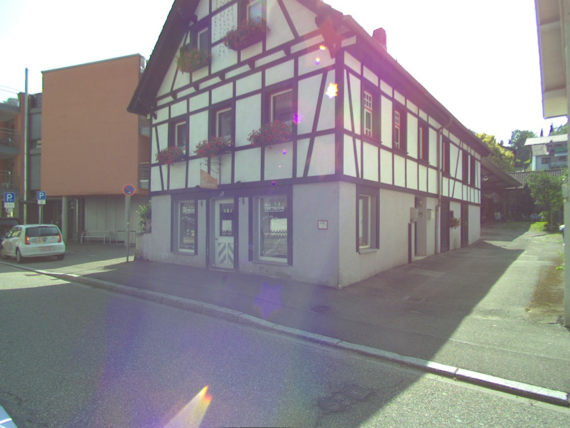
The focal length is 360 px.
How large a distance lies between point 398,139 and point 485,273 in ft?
14.1

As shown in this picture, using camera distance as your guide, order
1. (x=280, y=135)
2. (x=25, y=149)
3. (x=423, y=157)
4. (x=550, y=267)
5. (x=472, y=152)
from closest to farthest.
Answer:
(x=280, y=135) < (x=550, y=267) < (x=423, y=157) < (x=472, y=152) < (x=25, y=149)

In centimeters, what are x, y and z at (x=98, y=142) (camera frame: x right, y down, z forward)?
(-1079, -401, 1979)

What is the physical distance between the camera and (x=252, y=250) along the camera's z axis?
9385 mm

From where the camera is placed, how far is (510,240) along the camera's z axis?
19514 millimetres

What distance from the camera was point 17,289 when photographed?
7.97m

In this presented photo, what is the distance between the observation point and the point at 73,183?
66.4 ft

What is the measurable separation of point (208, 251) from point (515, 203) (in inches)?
1724

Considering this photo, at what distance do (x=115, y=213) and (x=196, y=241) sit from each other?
14.5 meters

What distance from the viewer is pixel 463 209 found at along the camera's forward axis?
16.9 meters

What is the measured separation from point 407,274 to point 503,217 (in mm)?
37316

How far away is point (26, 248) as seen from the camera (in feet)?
42.0

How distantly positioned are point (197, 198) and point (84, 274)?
3866 millimetres

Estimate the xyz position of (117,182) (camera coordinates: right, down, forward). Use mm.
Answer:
(-9461, -1723, 19366)

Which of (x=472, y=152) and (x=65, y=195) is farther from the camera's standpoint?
(x=65, y=195)

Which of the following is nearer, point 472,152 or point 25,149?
point 472,152

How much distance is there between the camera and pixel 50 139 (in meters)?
20.8

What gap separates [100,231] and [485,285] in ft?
72.7

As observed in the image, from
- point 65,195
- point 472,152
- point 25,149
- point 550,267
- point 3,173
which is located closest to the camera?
point 550,267

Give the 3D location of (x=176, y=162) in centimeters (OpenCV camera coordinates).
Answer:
(-352, -162, 1132)

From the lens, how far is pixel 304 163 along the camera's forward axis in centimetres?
826

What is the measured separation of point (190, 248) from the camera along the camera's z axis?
11.9m

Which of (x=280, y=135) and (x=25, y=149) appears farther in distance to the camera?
(x=25, y=149)
